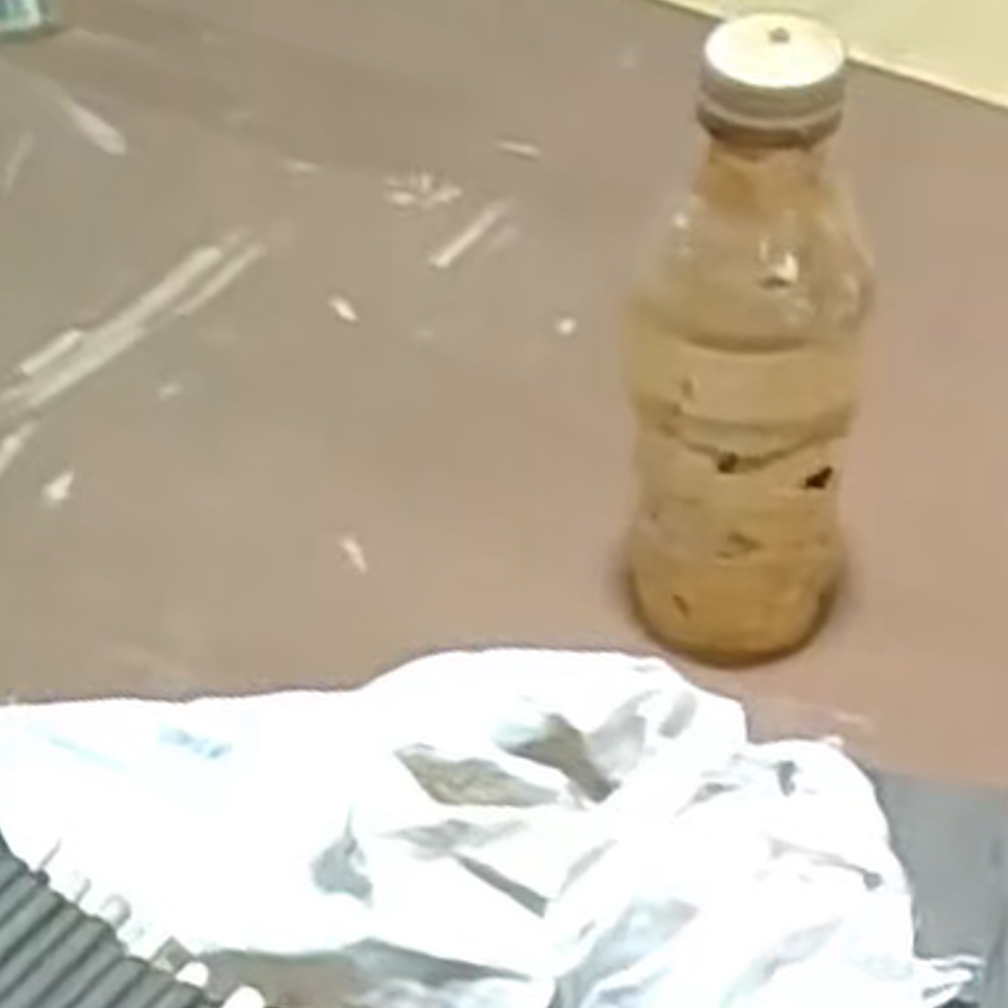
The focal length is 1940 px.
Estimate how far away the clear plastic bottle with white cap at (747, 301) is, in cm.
58.8
